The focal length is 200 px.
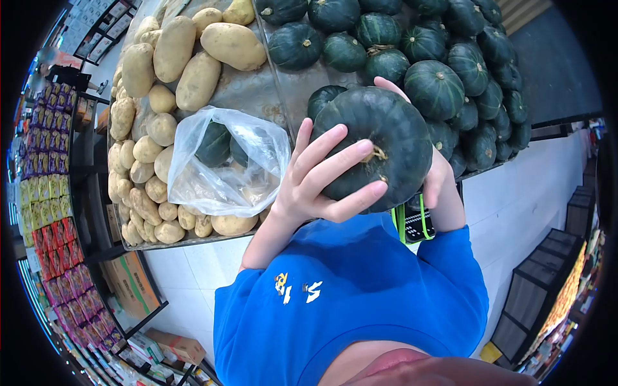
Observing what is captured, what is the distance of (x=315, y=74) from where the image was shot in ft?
1.160

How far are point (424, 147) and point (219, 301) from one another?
36.8 cm

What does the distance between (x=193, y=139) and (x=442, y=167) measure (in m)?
0.307

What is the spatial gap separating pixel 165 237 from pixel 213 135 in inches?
15.03

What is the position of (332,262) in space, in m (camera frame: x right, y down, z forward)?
(0.029, 0.105, 0.254)

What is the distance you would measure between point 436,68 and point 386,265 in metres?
0.313

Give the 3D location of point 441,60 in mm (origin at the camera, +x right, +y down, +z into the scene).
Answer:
(240, -229, 249)

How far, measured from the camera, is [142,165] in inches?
14.66

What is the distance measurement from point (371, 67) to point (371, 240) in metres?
0.294

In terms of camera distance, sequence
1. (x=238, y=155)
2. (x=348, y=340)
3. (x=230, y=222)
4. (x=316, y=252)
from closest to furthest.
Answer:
(x=348, y=340), (x=316, y=252), (x=238, y=155), (x=230, y=222)

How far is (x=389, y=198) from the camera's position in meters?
0.138

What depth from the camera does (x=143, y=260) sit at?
1.659 m

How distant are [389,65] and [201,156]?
0.374 m

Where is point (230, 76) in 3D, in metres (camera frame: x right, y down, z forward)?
(-0.170, -0.228, 0.346)

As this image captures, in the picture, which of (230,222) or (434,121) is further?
(230,222)

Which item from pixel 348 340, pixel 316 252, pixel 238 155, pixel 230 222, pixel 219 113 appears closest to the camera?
pixel 348 340

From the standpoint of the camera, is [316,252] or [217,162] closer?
[316,252]

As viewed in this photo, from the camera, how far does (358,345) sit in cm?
14.1

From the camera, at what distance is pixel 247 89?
0.363 m

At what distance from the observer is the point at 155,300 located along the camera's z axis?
148.8 centimetres

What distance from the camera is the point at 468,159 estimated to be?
14.39 inches

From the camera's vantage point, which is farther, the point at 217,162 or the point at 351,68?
the point at 217,162

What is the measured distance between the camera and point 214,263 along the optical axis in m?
1.542
